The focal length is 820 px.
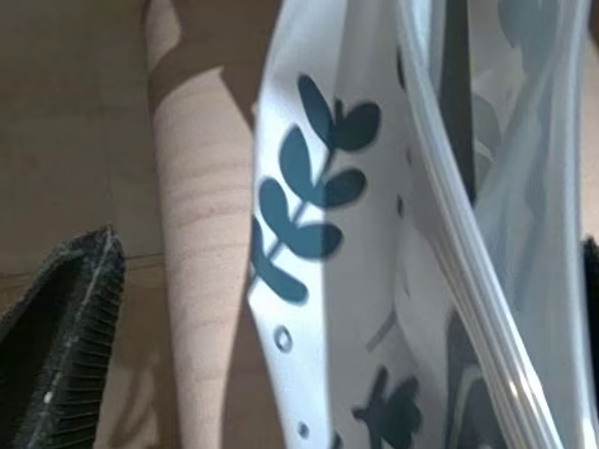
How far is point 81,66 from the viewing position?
1.384m

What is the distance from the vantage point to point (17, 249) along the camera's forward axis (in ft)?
3.827

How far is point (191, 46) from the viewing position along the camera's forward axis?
1.243 ft

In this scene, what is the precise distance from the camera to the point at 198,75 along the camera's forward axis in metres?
0.368

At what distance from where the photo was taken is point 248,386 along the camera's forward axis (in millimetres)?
286

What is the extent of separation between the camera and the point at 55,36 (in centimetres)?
142.4

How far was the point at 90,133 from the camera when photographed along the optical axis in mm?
1297
